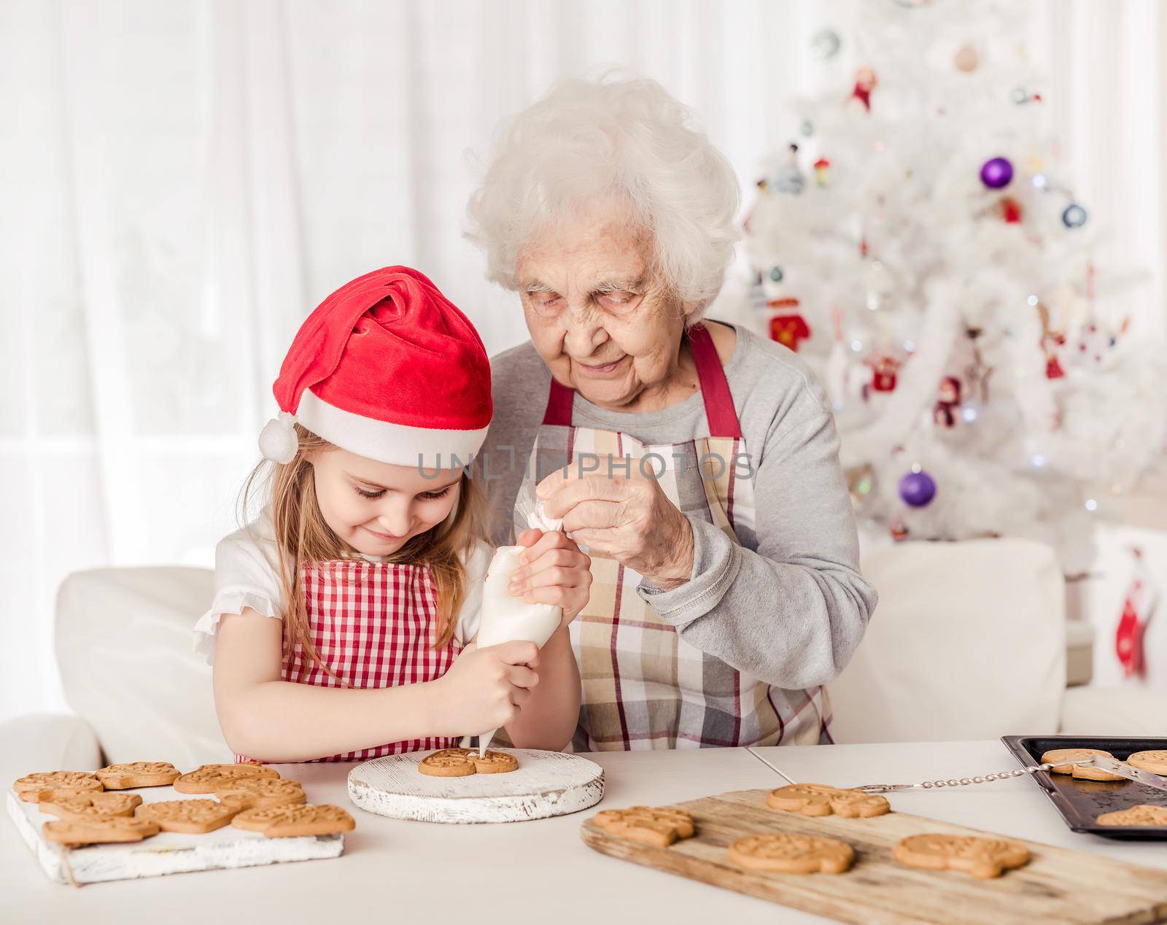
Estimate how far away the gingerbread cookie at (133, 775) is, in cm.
119.3
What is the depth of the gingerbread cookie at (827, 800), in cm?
111.2
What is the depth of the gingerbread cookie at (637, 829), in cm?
104.8
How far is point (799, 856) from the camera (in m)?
0.957
